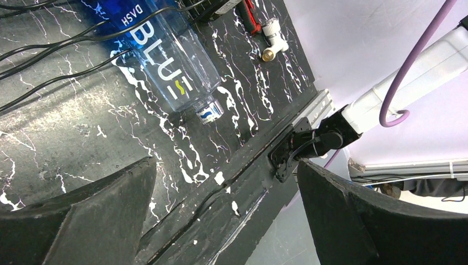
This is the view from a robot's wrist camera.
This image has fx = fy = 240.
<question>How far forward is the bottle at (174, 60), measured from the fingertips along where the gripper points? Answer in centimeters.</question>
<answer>I'd say 15.8 centimeters.</answer>
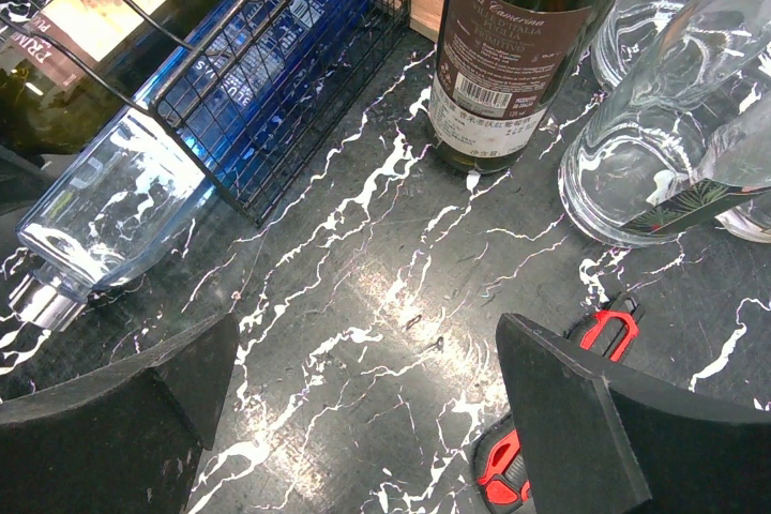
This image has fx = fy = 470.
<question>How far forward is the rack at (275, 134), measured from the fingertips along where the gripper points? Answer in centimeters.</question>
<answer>I'd say 20.6 centimeters.</answer>
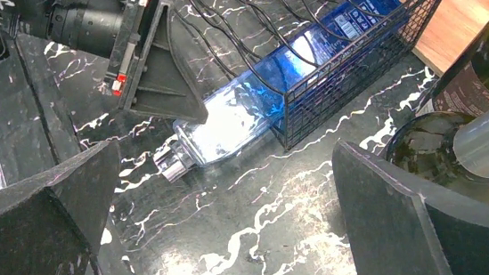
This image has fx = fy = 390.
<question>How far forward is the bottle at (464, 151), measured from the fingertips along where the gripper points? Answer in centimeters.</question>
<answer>I'd say 1.8 centimeters.</answer>
